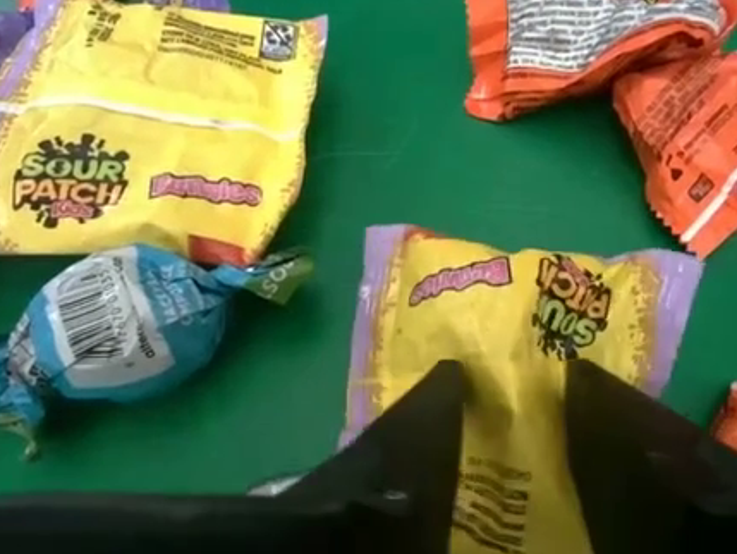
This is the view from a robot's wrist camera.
From the lens, point (547, 412) is about 0.097 m away.
The 3D distance between point (615, 97) and point (547, 412) comes to 0.099 m.
From the viewpoint of this photo, point (550, 430) is 0.097 m away.
From the lens, point (172, 546) is about 0.038 m away.
Measured in 3D, the distance from point (50, 138) to point (413, 486) is 0.125 m.
Point (615, 97) sits 0.150 m from the camera.
Between point (413, 486) and point (50, 138), the greater distance from the camera belongs to point (50, 138).
The distance between the lens and point (90, 307) is 0.111 m.
